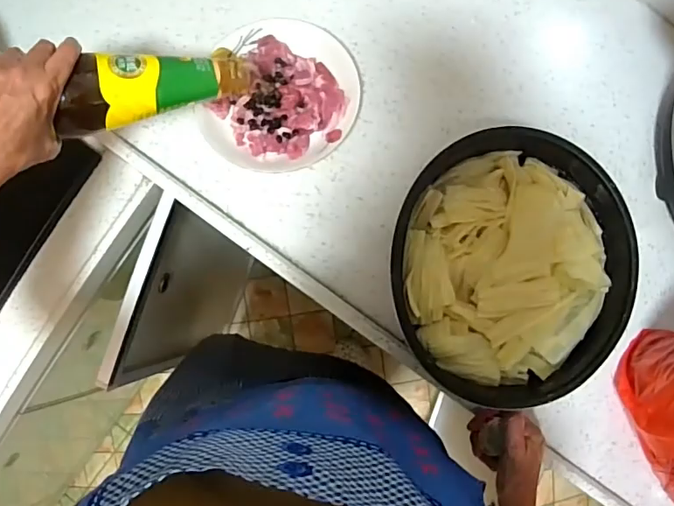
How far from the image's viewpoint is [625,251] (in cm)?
43.5

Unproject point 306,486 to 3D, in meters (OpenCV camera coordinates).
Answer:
(-0.011, 0.107, 0.230)

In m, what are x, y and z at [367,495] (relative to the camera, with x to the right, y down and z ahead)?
(0.018, 0.117, 0.243)

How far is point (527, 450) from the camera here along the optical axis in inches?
18.02

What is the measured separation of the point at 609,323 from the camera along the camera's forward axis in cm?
44.6

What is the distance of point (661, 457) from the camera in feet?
1.486

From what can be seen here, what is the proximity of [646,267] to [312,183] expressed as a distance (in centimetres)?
39.4

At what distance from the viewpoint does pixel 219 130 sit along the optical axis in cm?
55.1

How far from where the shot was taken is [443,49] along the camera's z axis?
1.879 ft

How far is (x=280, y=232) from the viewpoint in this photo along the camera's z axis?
556 mm

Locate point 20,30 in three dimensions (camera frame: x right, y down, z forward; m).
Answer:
(-0.421, -0.303, 0.590)

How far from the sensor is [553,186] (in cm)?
48.1

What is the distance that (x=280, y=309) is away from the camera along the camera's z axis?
1.343m

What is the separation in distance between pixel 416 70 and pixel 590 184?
23.3cm
